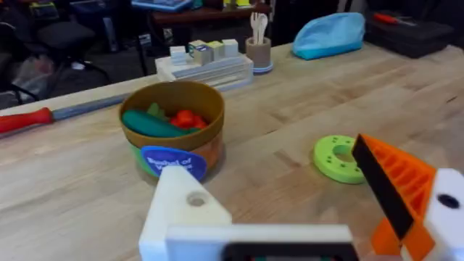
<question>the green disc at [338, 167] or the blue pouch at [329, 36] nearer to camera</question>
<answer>the green disc</answer>
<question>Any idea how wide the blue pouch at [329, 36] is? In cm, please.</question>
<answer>10.1 centimeters</answer>
